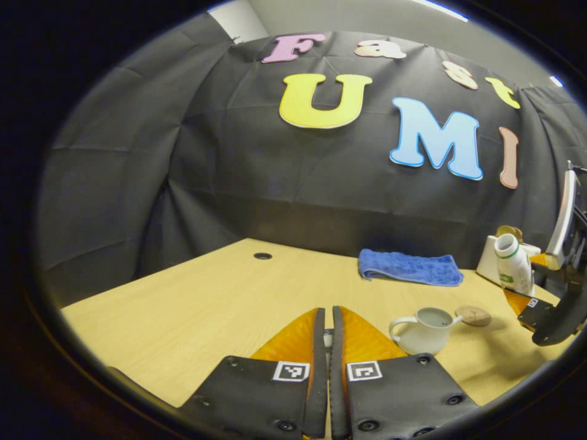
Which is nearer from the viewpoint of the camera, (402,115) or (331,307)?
(331,307)

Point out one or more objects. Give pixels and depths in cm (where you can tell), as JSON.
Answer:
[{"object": "round coaster", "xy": [473, 315], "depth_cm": 23.3}, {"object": "teapot", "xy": [425, 330], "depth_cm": 17.3}, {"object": "folded blue cloth", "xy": [410, 267], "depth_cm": 49.2}, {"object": "white holder", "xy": [491, 260]}]

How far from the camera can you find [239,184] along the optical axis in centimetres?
70.5

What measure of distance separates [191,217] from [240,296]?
0.538 metres

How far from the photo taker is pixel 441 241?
54.6 centimetres

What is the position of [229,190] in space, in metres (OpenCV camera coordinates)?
(-0.251, -0.126, 0.718)

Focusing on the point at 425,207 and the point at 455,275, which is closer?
the point at 455,275

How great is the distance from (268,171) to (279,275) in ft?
1.369

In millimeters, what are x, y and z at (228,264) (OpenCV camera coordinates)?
(-187, 139, 513)

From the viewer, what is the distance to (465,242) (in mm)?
508

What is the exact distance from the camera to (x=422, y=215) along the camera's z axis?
55.8cm

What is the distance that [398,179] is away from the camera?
1.893 ft

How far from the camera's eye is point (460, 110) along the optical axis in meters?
0.444

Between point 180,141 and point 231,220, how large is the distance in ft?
1.666

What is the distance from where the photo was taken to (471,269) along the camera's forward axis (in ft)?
1.641

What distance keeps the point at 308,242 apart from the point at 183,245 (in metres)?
0.557

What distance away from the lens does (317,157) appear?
2.115 feet

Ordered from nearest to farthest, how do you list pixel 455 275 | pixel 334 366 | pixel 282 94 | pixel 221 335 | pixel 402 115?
pixel 334 366
pixel 221 335
pixel 455 275
pixel 402 115
pixel 282 94
